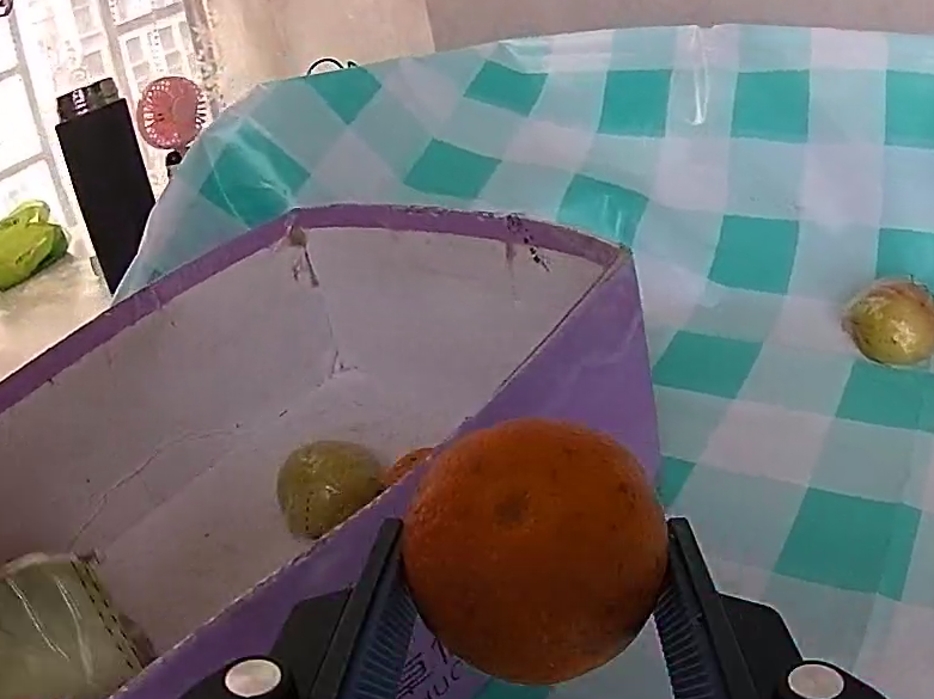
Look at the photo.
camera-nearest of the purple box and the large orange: the large orange
